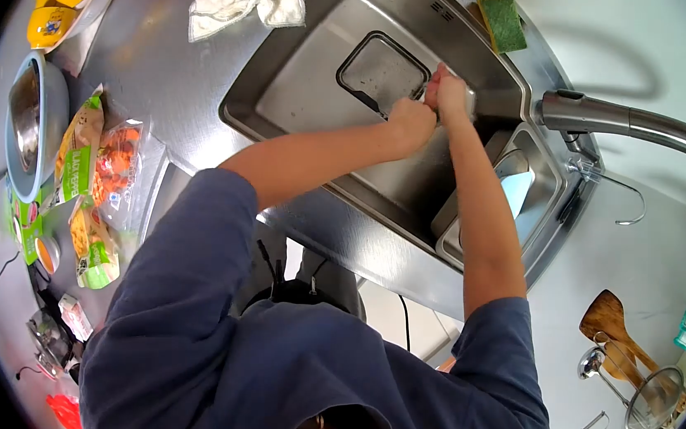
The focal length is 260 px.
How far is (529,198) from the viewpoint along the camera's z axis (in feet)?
1.819

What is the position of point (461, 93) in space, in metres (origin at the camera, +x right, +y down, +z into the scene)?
(0.188, -0.193, 0.343)

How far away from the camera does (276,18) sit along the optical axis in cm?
28.5

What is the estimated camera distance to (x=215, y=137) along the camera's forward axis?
0.347 meters

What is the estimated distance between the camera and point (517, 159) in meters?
0.463

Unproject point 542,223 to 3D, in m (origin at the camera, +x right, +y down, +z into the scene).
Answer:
(0.506, 0.029, 0.504)

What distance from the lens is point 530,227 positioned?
51.0cm

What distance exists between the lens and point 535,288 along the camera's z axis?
0.480 m

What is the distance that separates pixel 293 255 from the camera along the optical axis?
73.3 centimetres

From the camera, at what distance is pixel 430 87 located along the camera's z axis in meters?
0.383

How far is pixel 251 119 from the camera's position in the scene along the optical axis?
1.605ft

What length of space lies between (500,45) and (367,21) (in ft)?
1.023

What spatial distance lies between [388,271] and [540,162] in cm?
51.7

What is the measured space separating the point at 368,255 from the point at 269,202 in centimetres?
26.9

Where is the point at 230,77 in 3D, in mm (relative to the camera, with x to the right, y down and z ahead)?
(-175, -204, 319)
